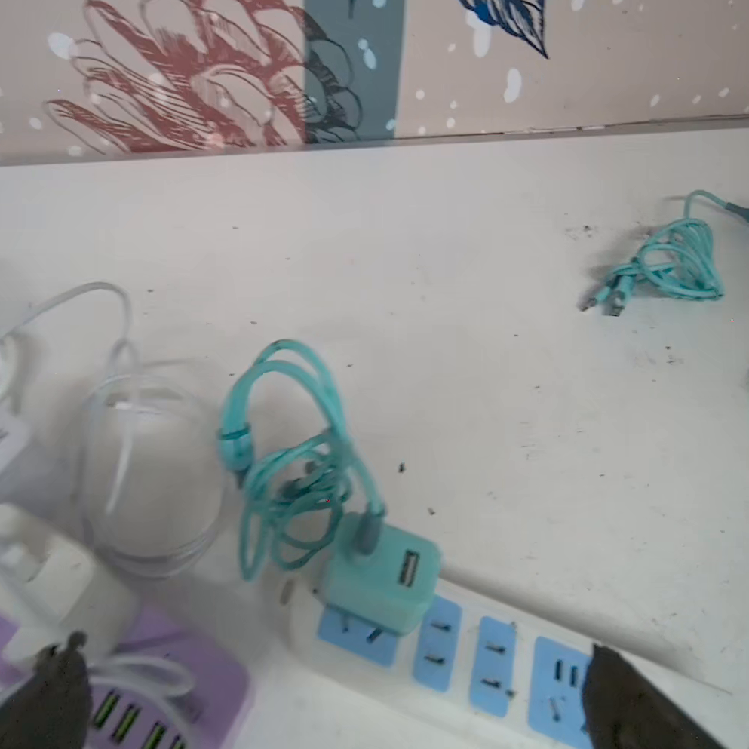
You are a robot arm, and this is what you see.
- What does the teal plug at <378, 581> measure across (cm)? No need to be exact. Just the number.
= 4
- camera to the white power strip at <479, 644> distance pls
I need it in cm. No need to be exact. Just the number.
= 22
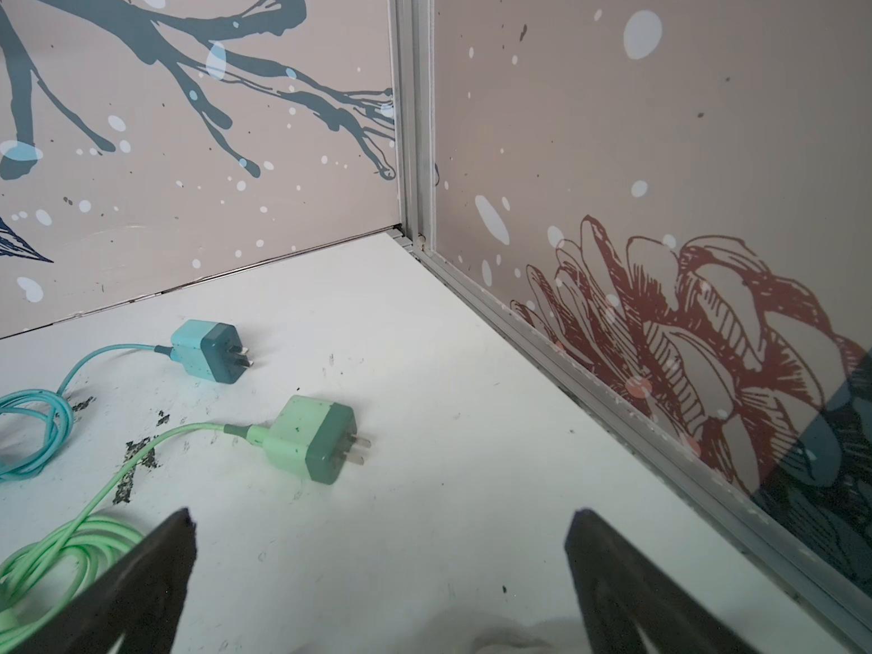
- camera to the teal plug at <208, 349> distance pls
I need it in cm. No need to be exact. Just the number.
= 28
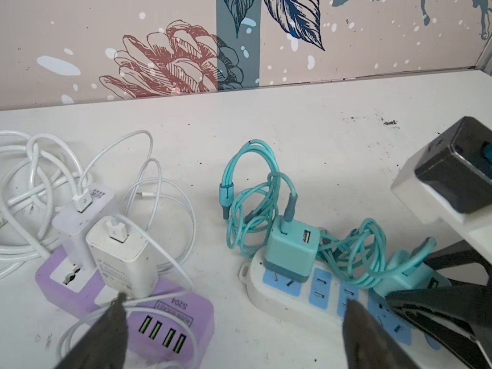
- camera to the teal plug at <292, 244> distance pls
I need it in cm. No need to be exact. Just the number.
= 24
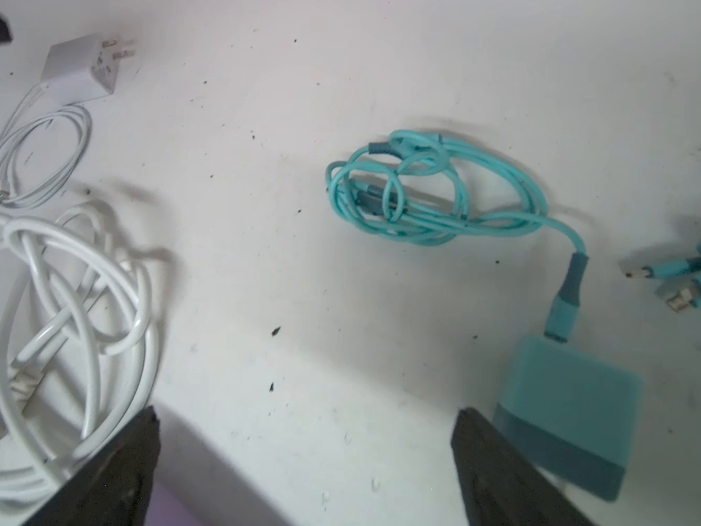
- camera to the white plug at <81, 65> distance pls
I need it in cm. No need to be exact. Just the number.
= 30
